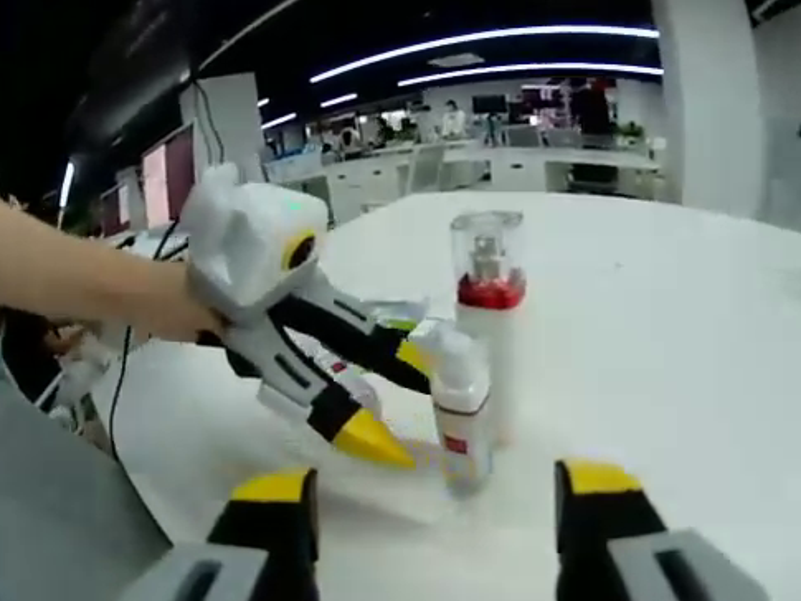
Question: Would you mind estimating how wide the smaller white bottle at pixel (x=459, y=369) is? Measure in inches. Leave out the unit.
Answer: 1.2

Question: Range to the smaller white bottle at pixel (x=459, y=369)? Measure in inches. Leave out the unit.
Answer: 6.8

